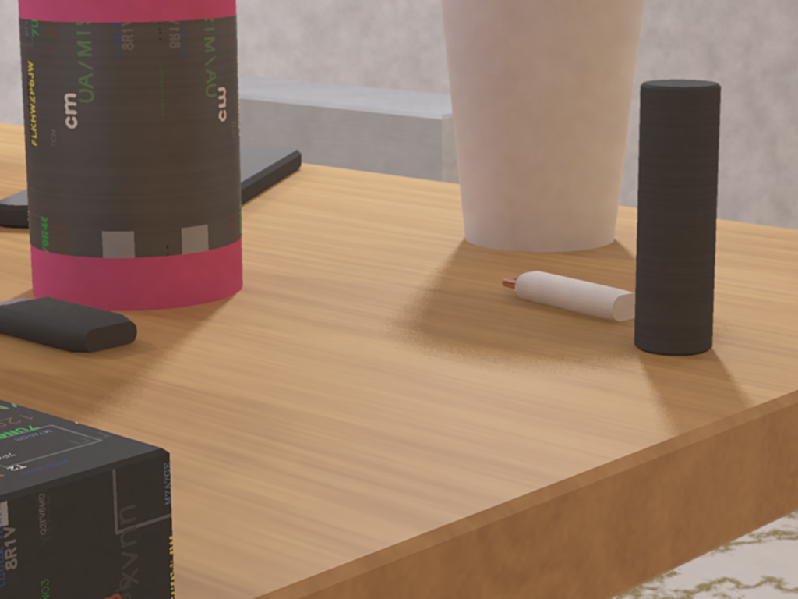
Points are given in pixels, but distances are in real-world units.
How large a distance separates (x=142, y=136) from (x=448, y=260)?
120 millimetres

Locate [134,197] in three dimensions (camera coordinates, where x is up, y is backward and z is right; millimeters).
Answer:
(28, -498, -72)

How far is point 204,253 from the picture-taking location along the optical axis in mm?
511

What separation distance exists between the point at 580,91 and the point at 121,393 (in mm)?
210

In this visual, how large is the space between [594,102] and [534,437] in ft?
0.691

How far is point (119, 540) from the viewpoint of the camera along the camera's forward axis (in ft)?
0.903

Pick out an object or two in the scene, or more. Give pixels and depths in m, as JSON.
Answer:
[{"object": "plug", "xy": [65, 324], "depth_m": 0.458}]

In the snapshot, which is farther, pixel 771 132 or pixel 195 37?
pixel 771 132

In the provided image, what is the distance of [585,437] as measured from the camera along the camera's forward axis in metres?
0.386

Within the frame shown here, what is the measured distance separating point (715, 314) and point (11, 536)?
27.8cm

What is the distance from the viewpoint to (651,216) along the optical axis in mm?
448

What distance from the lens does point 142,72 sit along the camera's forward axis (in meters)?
0.491

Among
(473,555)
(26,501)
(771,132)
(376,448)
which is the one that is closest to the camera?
(26,501)

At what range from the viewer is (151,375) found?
1.435 feet

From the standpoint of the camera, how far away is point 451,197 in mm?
691

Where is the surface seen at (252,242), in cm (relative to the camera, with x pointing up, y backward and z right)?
(1.9, -60.3, -4.9)

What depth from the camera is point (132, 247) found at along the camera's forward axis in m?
0.501

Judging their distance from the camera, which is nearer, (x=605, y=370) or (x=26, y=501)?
(x=26, y=501)
